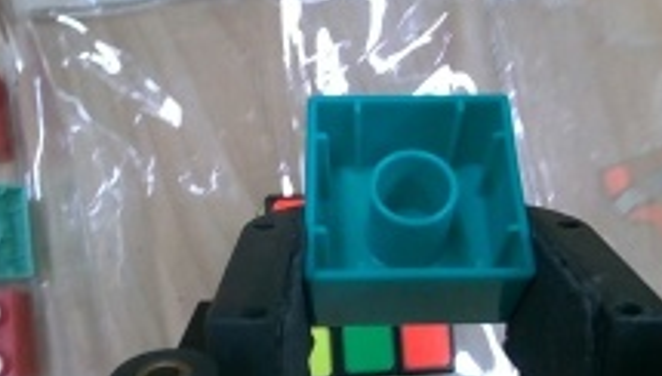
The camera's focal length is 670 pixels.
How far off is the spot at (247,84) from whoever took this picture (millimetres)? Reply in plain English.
From the lens, the spot at (247,84) is about 265 millimetres away.

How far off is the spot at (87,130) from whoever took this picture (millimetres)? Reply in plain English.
From the lens, the spot at (87,130) is about 251 millimetres away.

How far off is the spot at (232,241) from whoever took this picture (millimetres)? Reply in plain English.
From the lens, the spot at (232,241) is about 251 millimetres away.

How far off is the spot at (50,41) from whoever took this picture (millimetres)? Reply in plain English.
From the lens, the spot at (50,41) is about 255 millimetres away.

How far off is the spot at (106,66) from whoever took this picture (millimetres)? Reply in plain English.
From the lens, the spot at (106,66) is about 257 millimetres away.

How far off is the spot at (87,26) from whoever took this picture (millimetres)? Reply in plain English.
From the lens, the spot at (87,26) is about 259 millimetres away.

